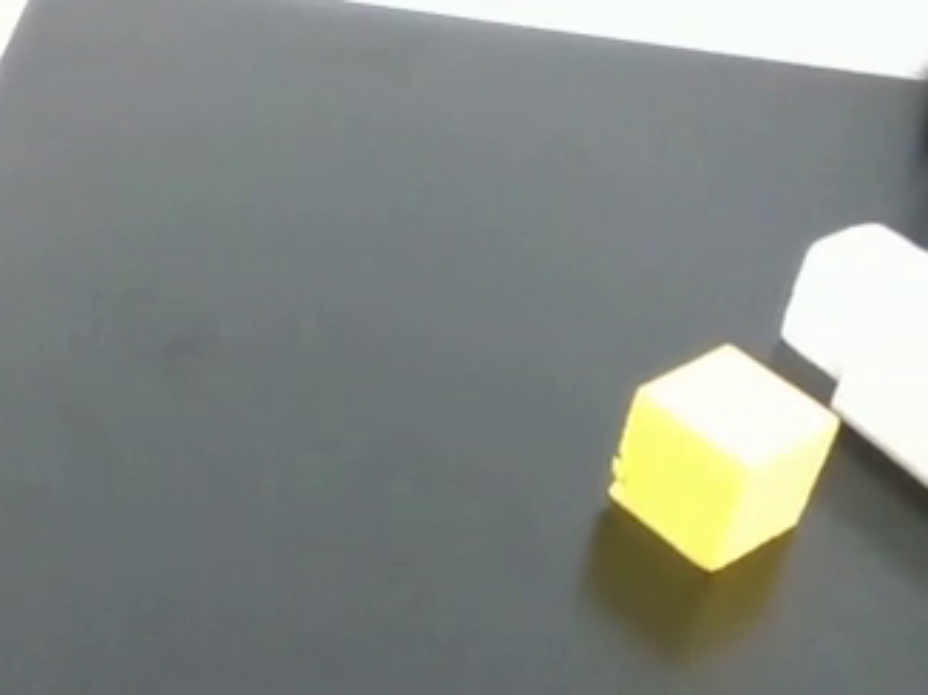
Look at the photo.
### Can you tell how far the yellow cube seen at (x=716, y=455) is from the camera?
Depth: 41.6 centimetres.

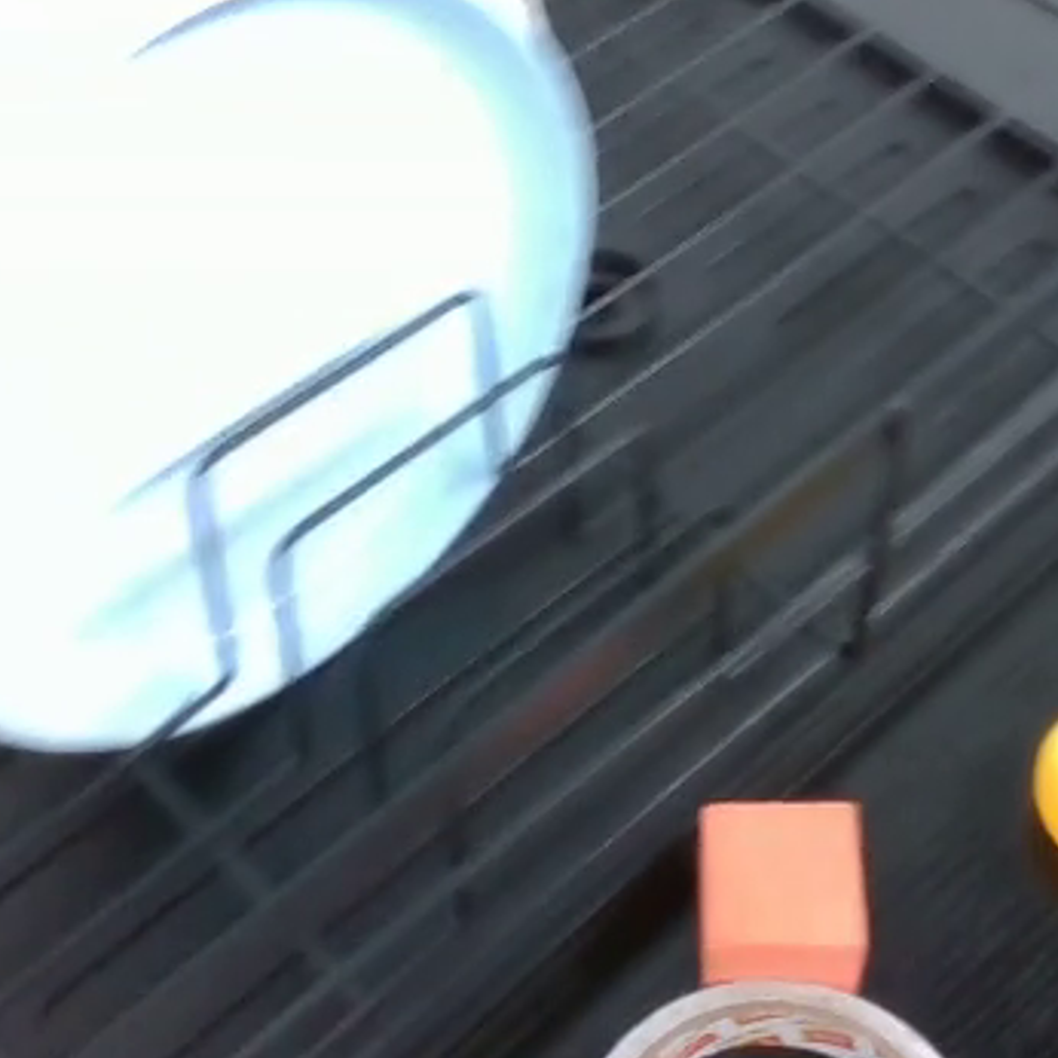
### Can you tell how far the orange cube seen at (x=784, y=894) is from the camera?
Depth: 43.3 centimetres.

